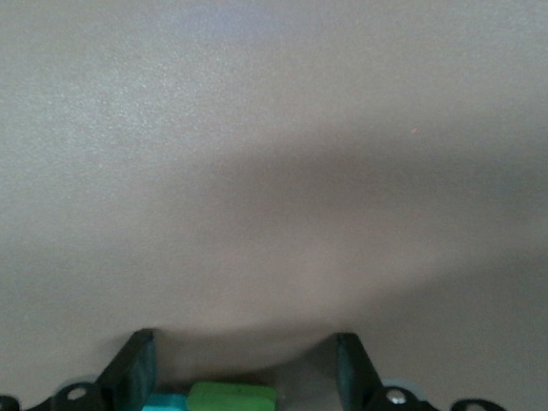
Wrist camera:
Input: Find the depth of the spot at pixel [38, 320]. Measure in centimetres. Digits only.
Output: 15.2
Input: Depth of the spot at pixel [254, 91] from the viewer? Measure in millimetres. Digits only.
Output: 137
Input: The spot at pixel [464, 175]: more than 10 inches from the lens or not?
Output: No
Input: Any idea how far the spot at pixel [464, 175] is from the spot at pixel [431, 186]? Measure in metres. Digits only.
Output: 0.012
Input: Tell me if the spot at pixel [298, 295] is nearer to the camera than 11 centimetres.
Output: No
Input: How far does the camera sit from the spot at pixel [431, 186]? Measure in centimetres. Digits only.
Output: 13.9
